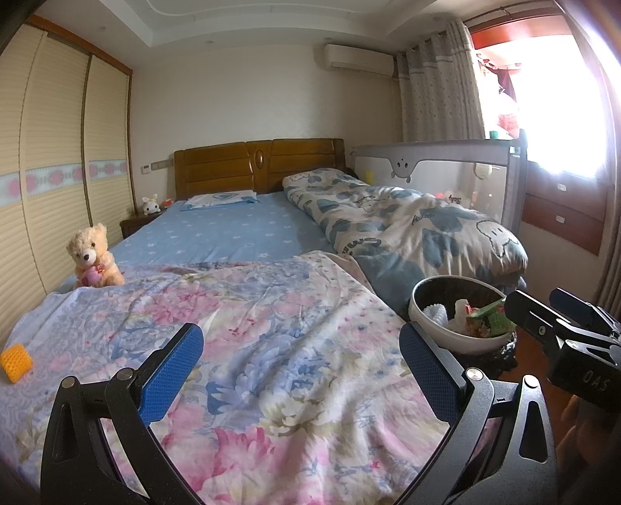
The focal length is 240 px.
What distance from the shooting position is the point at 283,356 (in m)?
0.28

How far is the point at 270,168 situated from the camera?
7.496ft

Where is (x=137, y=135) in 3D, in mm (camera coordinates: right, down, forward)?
(-1776, -1313, 1954)

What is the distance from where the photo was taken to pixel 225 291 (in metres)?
0.45

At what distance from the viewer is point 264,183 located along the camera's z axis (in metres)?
2.32

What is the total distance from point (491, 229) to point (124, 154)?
2975mm

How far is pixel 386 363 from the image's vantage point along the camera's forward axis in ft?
0.83

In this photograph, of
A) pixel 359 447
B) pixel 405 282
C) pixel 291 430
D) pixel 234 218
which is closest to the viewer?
pixel 359 447

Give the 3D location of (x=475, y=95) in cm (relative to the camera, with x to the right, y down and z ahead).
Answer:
(132.7, -119.8, 112.1)

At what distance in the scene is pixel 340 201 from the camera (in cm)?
129.6

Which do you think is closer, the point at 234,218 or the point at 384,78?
the point at 234,218

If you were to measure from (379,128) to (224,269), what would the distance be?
2578 mm

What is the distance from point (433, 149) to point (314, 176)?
1194mm

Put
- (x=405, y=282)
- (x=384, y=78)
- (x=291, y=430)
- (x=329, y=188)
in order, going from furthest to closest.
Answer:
1. (x=384, y=78)
2. (x=329, y=188)
3. (x=405, y=282)
4. (x=291, y=430)

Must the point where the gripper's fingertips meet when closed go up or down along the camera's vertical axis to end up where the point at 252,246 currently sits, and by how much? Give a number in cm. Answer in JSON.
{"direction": "up", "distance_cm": 7.0}

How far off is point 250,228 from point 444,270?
931mm

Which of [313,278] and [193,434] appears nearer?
[193,434]

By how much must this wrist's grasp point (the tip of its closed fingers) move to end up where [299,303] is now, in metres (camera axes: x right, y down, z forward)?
(0.002, 0.046, 0.266)

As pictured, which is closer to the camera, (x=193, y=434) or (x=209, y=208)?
(x=193, y=434)

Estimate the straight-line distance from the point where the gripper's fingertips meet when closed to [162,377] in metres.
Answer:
0.08

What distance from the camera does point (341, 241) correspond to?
2.407ft

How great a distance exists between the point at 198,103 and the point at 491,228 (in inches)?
104.07

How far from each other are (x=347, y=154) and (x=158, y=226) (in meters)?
1.96

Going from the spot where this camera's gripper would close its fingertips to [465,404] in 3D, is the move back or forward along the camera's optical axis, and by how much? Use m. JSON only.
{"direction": "back", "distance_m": 0.084}

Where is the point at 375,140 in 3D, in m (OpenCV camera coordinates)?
(0.861, -1.295, 2.396)

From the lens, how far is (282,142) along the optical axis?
2.23 m

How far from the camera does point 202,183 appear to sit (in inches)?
87.14
